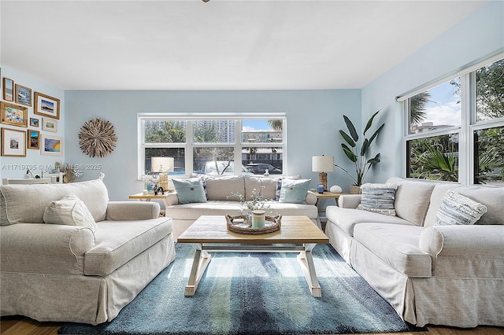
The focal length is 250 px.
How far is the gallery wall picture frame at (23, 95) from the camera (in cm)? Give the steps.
Edge pixels: (15, 84), (31, 106)
Real size ~ 40.7 cm
Size in the image = sqrt((31 - 15)**2 + (106 - 84)**2) = 27 px
Depth = focal length * real size / size in the image = 250 * 40.7 / 27 = 376.9 cm
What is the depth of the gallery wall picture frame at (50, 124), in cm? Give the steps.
Edge pixels: (41, 125), (57, 125)
Real size ~ 27.4 cm
Size in the image = 57 - 41 = 16 px
Depth = focal length * real size / size in the image = 250 * 27.4 / 16 = 428.1 cm
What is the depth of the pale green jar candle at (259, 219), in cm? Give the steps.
Edge pixels: (258, 209), (258, 228)
Real size ~ 16.2 cm
Size in the image = 228 - 209 = 19 px
Depth = focal length * real size / size in the image = 250 * 16.2 / 19 = 213.2 cm
